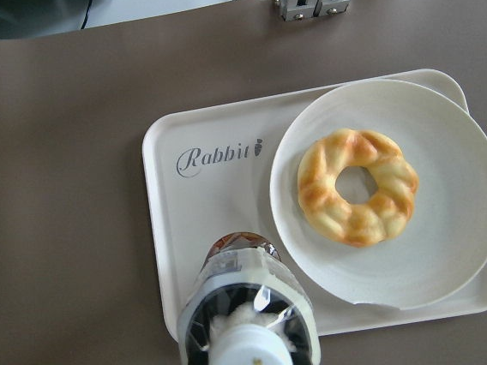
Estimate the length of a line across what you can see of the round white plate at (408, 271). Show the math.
Physical size: about 20.0 cm
Opposite edges: (378, 80), (378, 303)
Size in pixels = 303 - 80 = 223 px
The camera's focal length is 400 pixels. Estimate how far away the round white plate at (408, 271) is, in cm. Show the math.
Depth = focal length * physical size / size in pixels = 400 * 20.0 / 223 = 35.9 cm
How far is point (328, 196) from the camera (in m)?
0.352
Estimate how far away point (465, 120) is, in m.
0.353
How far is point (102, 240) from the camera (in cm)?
38.5
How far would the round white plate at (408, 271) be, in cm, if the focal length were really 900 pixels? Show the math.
Depth = focal length * physical size / size in pixels = 900 * 20.0 / 223 = 80.7 cm
